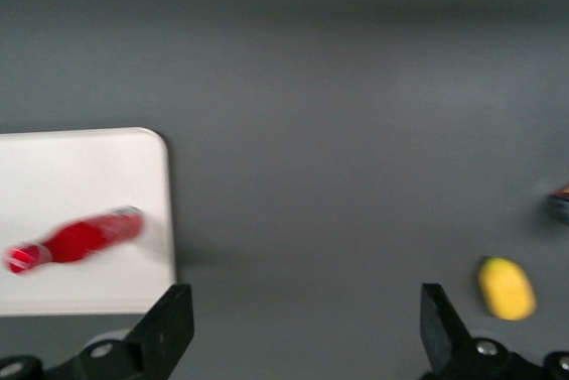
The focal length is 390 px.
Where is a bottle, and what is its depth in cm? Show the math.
Location: (75, 240)
Endpoints: (6, 264), (143, 218)
Apparent size = sqrt((143 - 6)**2 + (264 - 218)**2) = 145 px
True size ~ 17.6 cm
Distance = focal length * true size / apparent size = 390 * 17.6 / 145 = 47.3 cm
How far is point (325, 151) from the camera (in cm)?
54.5
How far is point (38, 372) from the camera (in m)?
0.093
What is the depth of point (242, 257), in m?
0.557
